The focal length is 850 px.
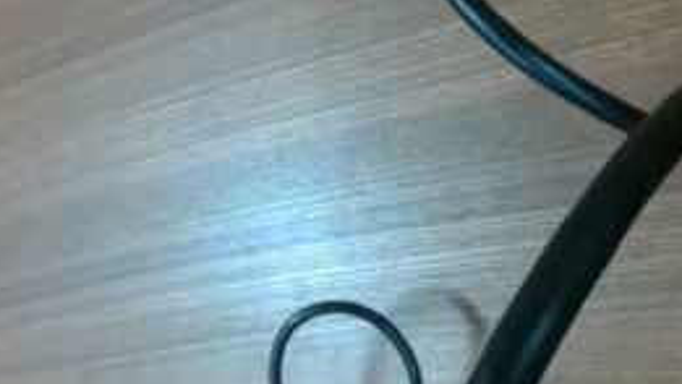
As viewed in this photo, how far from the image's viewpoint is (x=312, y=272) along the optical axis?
0.425 metres

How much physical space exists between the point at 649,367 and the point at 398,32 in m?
0.192

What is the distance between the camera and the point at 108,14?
521mm

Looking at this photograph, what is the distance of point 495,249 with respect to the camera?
0.371 m

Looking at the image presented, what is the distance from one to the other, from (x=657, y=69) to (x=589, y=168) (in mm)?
49

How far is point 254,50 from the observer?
45.6 cm

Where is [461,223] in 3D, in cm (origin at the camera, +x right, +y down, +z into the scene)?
(5.5, 1.4, 38.1)

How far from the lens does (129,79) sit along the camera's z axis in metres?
0.507

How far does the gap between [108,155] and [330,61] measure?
16.1 centimetres

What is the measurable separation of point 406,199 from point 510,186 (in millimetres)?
53

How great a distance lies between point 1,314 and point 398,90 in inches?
12.25

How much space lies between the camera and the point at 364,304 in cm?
40.7

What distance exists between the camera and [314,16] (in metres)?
0.436

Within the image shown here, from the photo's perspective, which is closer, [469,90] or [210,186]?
[469,90]

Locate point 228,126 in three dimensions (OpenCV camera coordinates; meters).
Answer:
(-0.058, -0.035, 0.463)

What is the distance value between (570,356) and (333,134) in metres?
0.159

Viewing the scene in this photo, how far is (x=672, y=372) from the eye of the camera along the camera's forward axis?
1.063 ft

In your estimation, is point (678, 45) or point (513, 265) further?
point (513, 265)

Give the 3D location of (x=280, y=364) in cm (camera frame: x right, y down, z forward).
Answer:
(-2.9, 8.7, 43.2)

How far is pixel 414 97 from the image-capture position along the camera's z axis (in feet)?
1.313

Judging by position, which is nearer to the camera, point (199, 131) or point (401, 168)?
point (401, 168)

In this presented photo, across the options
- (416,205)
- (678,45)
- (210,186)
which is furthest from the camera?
(210,186)

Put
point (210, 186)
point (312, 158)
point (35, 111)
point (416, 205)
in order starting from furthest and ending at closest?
point (35, 111), point (210, 186), point (312, 158), point (416, 205)
